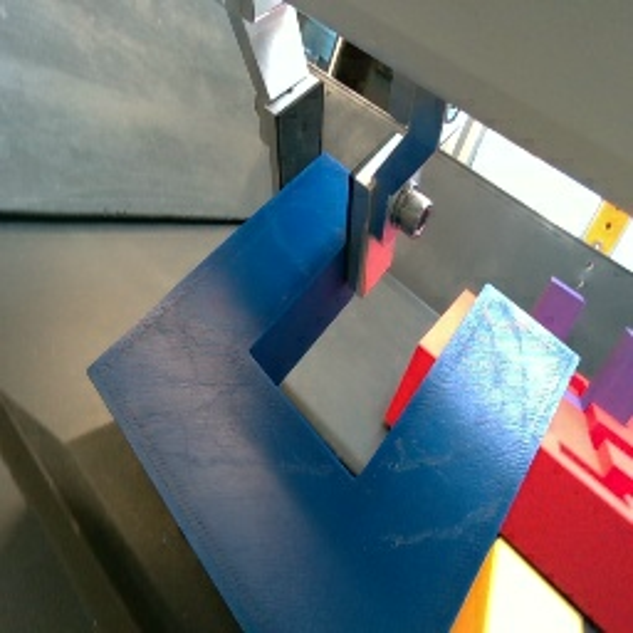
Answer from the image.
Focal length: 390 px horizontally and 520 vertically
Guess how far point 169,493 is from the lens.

Around 13.6cm.

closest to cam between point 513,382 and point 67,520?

Point 67,520.

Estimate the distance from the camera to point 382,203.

Around 16.4cm.

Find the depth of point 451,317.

Around 32.9cm.

